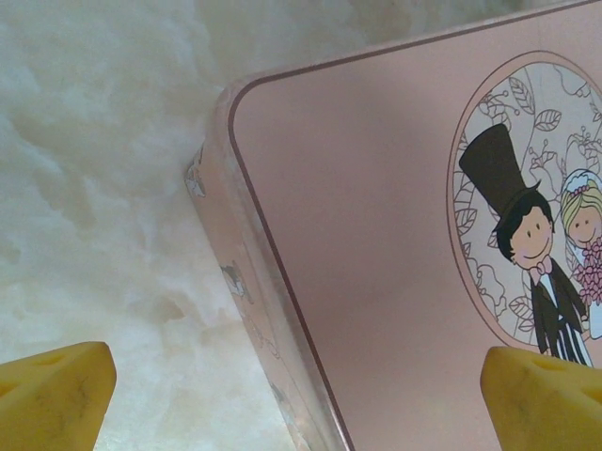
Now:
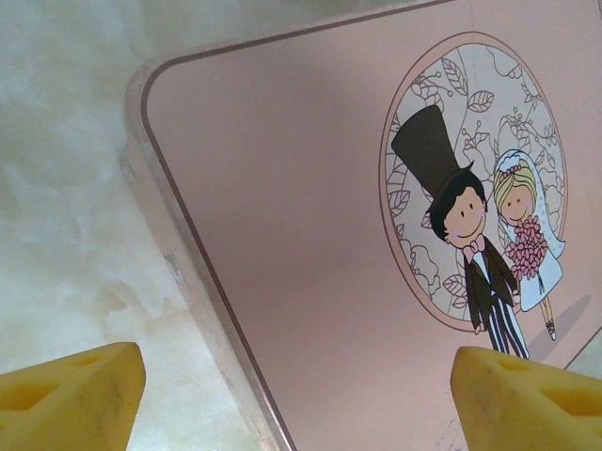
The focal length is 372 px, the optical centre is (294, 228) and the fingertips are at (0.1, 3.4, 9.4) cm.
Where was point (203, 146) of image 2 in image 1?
[283, 161]
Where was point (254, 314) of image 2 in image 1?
[325, 327]
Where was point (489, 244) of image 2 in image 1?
[556, 266]
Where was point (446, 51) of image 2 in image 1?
[513, 70]
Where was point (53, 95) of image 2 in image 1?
[127, 113]
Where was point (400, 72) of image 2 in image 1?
[467, 91]
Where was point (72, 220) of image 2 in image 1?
[139, 230]
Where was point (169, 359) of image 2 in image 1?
[222, 370]
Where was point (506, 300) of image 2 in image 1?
[574, 325]
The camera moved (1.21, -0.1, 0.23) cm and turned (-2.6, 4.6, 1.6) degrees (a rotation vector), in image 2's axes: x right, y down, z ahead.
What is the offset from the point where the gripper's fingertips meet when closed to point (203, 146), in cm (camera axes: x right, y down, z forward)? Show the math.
In image 1: (283, 161)
Lens distortion: small
Corrected for the turn = (283, 161) rotated by (2.6, -4.6, -1.6) degrees = (251, 144)
Parallax in x = 251 - 203 = 48 px
Pixels from centre = 251 - 294 = -43 px
Depth = (focal length * move right - pixels from centre * move ahead) / parallax = (372 * 1.21 - (-43) * 0.23) / 48 = (450.12 - (-9.89)) / 48 = 460.01 / 48 = 9.6 cm
Right of the camera = (x - centre x) * depth / focal length = (203 - 294) * 9.6 / 372 = -2.3 cm
Down from the camera = (y - centre y) * depth / focal length = (146 - 228) * 9.6 / 372 = -2.1 cm
From the fingertips = (right, down, depth) - fingertips = (-2.3, -2.1, 9.6) - (0.1, 3.4, 9.4) = (-2.4, -5.5, 0.2) cm
Is that point where the fingertips would close? no
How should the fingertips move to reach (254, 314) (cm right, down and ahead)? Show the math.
In image 1: (325, 327)
Lens distortion: small
Corrected for the turn = (325, 327) rotated by (2.6, -4.6, -1.6) degrees = (297, 308)
Parallax in x = 297 - 254 = 43 px
Pixels from centre = 297 - 294 = 3 px
Depth = (focal length * move right - pixels from centre * move ahead) / parallax = (372 * 1.21 - 3 * 0.23) / 43 = (450.12 - 0.69) / 43 = 449.43 / 43 = 10.5 cm
Right of the camera = (x - centre x) * depth / focal length = (254 - 294) * 10.5 / 372 = -1.1 cm
Down from the camera = (y - centre y) * depth / focal length = (314 - 228) * 10.5 / 372 = 2.4 cm
From the fingertips = (right, down, depth) - fingertips = (-1.1, 2.4, 10.5) - (0.1, 3.4, 9.4) = (-1.2, -1.0, 1.1) cm
Is that point where the fingertips would close? maybe
